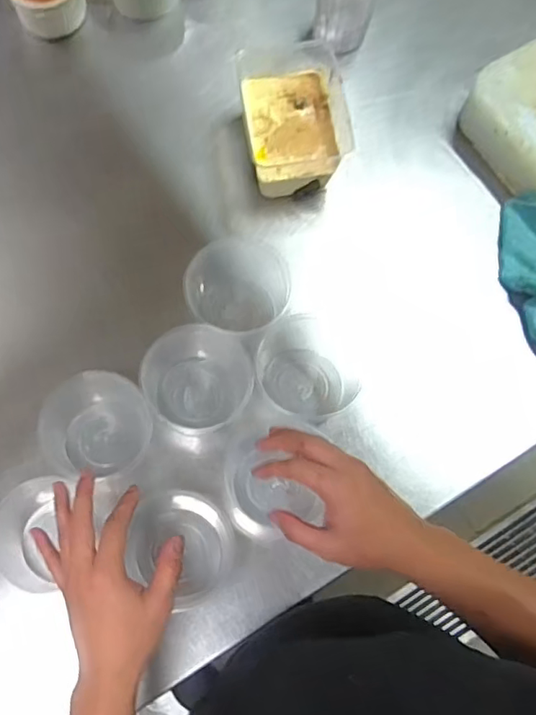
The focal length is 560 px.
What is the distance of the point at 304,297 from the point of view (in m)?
1.564

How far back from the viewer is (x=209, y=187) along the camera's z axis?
74.7 cm

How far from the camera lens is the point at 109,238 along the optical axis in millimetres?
706

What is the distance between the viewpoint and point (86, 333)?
0.660m

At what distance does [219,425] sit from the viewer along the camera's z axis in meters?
0.614

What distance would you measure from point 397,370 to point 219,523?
106.6 cm

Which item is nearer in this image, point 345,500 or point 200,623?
point 345,500

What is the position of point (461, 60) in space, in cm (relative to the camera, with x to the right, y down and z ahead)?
(27.0, -41.5, 93.9)

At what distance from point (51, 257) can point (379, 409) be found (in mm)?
1128

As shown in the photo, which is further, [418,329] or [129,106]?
[418,329]

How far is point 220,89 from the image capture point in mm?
835

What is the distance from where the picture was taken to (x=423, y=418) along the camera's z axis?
154.9 centimetres

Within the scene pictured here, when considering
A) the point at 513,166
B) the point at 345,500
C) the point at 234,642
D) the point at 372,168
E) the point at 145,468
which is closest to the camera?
the point at 345,500

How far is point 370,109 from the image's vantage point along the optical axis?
1224mm

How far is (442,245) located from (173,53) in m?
0.740

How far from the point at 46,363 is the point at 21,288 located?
10.5 cm

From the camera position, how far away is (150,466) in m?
0.595

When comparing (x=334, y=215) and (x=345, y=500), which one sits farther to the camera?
(x=334, y=215)

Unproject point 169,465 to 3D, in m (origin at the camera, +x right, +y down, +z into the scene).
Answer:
(-0.110, 0.122, 0.599)

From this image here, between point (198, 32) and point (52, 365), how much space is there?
0.537m

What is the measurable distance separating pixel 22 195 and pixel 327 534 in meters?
0.578

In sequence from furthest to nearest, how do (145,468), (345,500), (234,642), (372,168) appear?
(372,168)
(145,468)
(234,642)
(345,500)

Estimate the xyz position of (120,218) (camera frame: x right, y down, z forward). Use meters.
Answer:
(-0.188, -0.169, 0.719)
